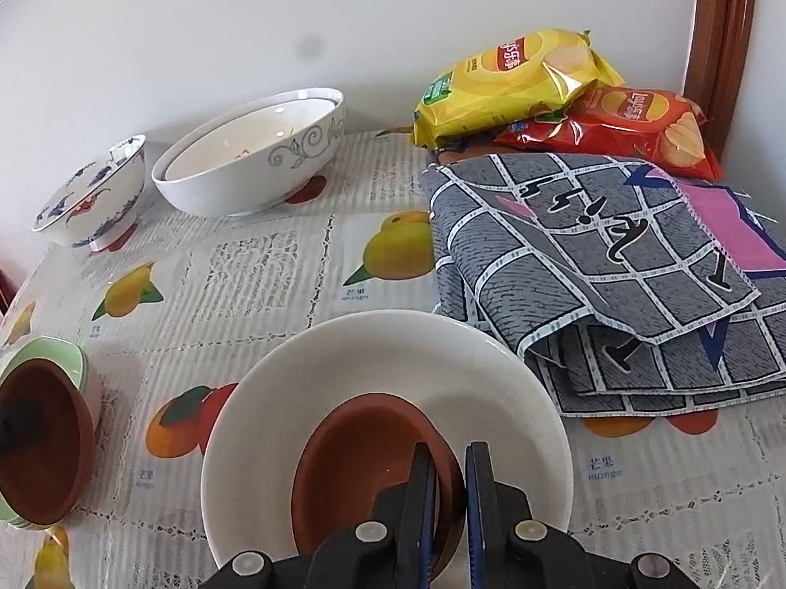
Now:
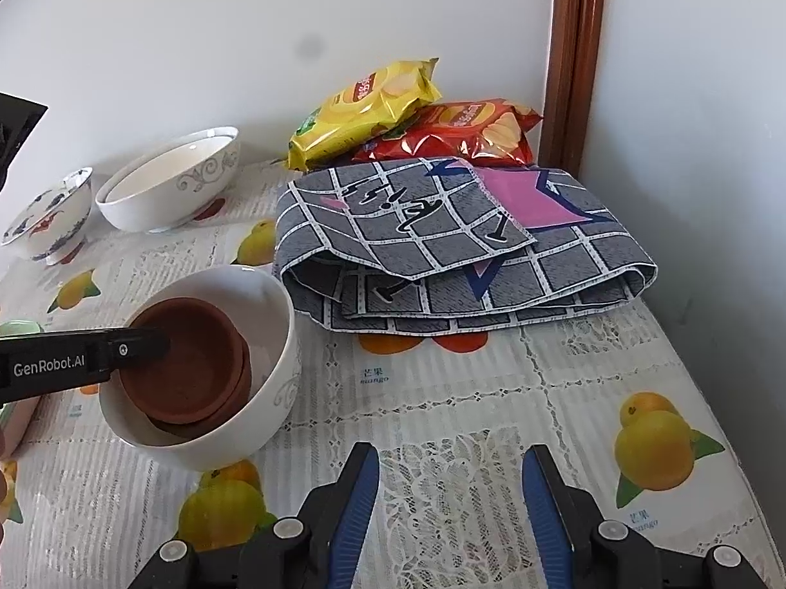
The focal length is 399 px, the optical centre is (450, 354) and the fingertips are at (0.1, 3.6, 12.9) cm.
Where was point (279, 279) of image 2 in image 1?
[504, 342]
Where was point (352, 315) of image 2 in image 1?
[587, 392]
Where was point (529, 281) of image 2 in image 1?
[760, 348]
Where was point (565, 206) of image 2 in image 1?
[771, 246]
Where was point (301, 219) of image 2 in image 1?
[509, 241]
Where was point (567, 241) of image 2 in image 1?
out of view
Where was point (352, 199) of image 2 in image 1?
[536, 203]
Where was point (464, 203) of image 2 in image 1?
[672, 228]
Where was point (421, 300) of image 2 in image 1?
[659, 368]
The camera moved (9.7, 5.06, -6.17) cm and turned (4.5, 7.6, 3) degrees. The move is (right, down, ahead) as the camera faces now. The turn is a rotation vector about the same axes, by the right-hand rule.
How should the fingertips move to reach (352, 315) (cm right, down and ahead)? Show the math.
Same point in image 1: (587, 392)
Lens distortion: small
With the camera's turn undone = (587, 392) rotated by (-4.5, -7.6, -3) degrees = (534, 416)
Disparity in x = 534 - 352 = 182 px
Pixels from centre = 534 - 450 = 84 px
Depth = (focal length * move right - pixels from centre * move ahead) / disparity = (399 * 9.7 - 84 * (-6.17)) / 182 = (3870.3 - (-518.28)) / 182 = 4388.58 / 182 = 24.1 cm
Right of the camera ≈ -6.1 cm
Down from the camera ≈ -2.5 cm
From the fingertips = (right, down, depth) - fingertips = (-6.1, -2.5, 24.1) - (0.1, 3.6, 12.9) = (-6.2, -6.1, 11.2) cm
Is that point where the fingertips would close? no
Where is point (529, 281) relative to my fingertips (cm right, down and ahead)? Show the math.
Same point in image 1: (760, 348)
Lens distortion: too large to triangulate
Depth ≈ 25.6 cm
Right of the camera ≈ 5.2 cm
Down from the camera ≈ -4.8 cm
From the fingertips = (right, down, depth) - fingertips = (5.2, -4.8, 25.6) - (0.1, 3.6, 12.9) = (5.1, -8.4, 12.7) cm
Is that point where the fingertips would close? no
